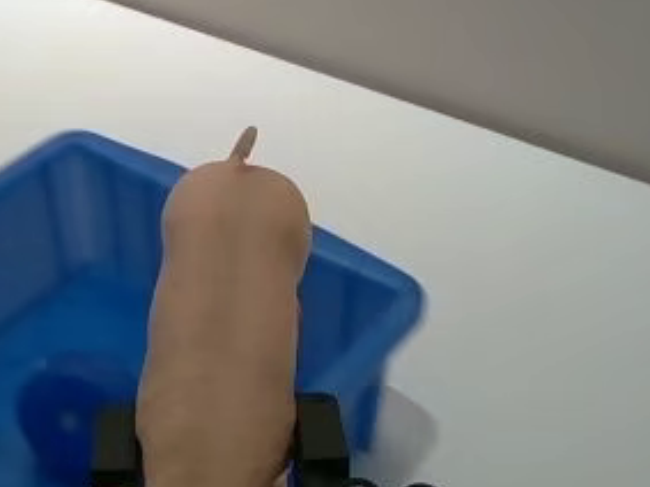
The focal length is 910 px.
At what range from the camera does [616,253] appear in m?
0.46

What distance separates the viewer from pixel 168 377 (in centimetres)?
16.1

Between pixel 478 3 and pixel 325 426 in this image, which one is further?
pixel 478 3

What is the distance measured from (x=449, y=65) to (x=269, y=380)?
403 mm

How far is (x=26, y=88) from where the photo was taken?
55.0cm

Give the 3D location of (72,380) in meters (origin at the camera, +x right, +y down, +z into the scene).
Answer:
(-0.089, 0.049, 0.314)

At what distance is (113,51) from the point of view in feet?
1.93

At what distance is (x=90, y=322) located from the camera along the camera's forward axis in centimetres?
39.3

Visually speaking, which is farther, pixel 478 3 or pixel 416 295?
pixel 478 3

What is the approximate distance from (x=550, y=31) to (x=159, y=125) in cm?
22.1

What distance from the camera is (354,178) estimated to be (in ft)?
1.62

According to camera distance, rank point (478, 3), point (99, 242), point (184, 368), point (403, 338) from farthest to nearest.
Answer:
point (478, 3) → point (99, 242) → point (403, 338) → point (184, 368)

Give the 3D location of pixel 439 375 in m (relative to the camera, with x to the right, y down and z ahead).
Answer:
(0.046, 0.055, 0.391)

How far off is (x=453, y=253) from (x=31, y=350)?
0.20 metres

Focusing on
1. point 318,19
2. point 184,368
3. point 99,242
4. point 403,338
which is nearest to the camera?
point 184,368

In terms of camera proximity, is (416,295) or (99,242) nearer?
(416,295)

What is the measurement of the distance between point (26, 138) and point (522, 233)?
0.28 meters

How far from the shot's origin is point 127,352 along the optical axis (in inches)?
15.04

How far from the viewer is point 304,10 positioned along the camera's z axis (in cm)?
57.1

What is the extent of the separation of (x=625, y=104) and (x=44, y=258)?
308 mm

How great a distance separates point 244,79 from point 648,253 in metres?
0.26

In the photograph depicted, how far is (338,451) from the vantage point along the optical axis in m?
0.16

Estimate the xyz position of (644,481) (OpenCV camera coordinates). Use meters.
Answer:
(0.116, 0.087, 0.357)
